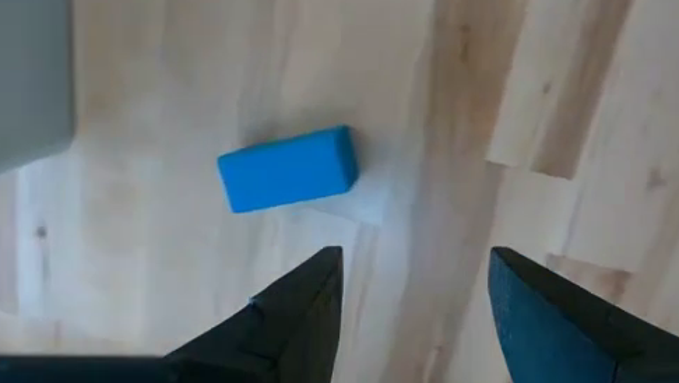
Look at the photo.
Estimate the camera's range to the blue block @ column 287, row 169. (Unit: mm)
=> 211 millimeters
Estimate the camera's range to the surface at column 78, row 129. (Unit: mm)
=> 263 millimeters
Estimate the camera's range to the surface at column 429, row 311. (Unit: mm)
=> 245 millimeters
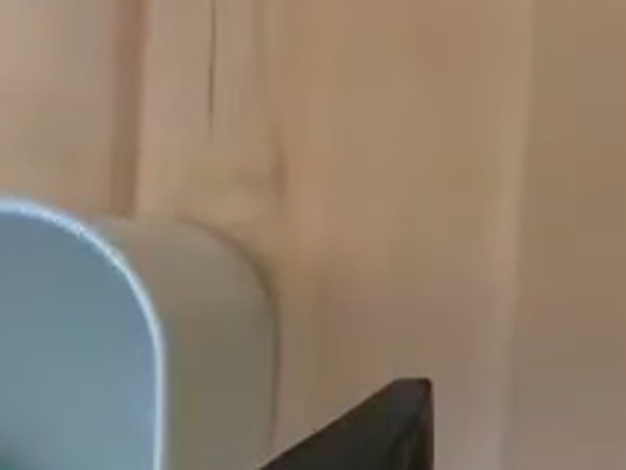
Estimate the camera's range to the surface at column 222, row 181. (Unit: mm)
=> 222 millimeters
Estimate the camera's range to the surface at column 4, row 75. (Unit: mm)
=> 234 millimeters
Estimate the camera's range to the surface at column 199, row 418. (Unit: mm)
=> 168 millimeters
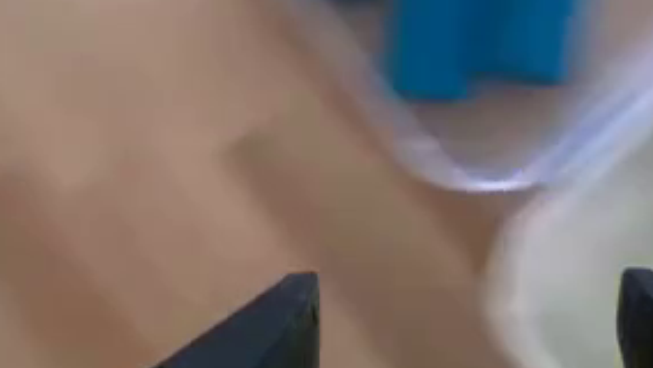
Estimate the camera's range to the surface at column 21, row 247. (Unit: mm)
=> 269 millimeters
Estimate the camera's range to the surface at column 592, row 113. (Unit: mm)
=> 251 millimeters
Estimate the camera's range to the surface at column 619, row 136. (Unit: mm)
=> 178 millimeters
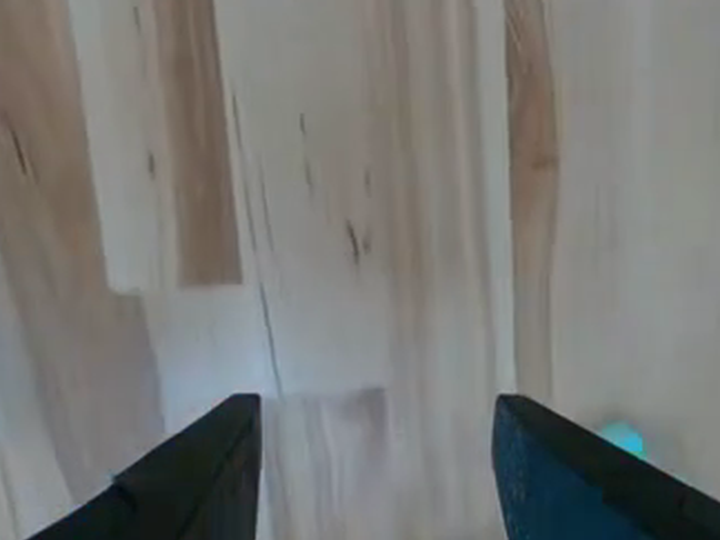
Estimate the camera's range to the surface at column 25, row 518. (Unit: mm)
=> 239 millimeters
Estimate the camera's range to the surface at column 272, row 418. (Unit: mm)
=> 238 millimeters
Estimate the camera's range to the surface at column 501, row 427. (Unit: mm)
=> 105 millimeters
